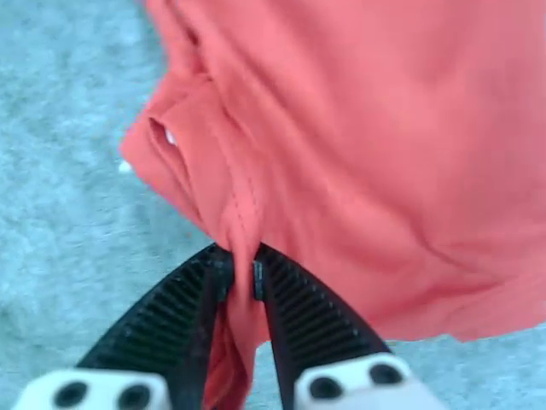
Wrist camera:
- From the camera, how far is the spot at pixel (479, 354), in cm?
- 22.1 centimetres
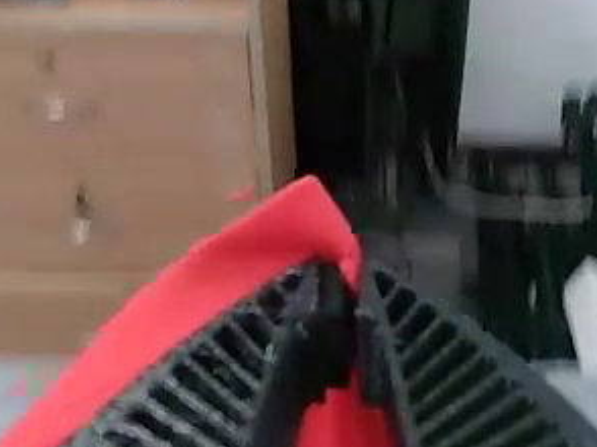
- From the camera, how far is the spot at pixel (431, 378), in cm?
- 11.0 centimetres
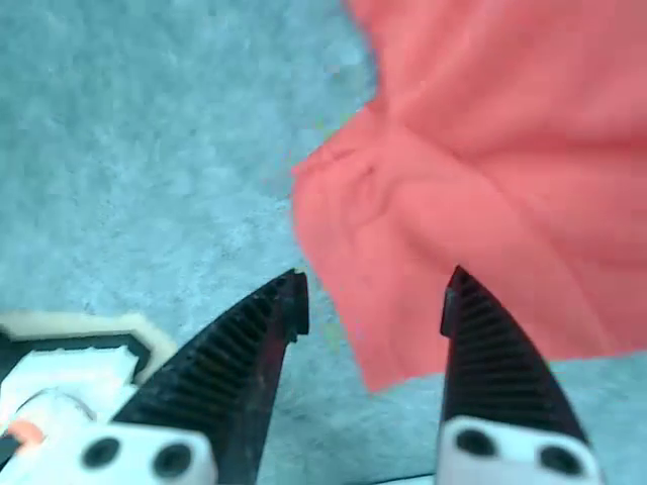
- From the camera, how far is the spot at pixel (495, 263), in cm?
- 17.9 centimetres
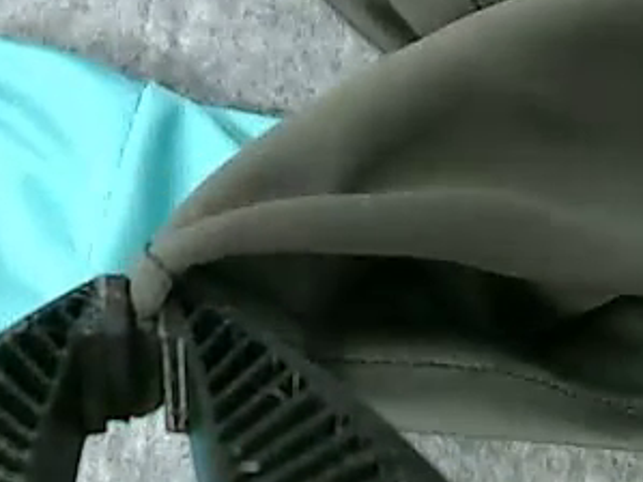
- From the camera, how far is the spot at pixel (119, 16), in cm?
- 20.4 centimetres
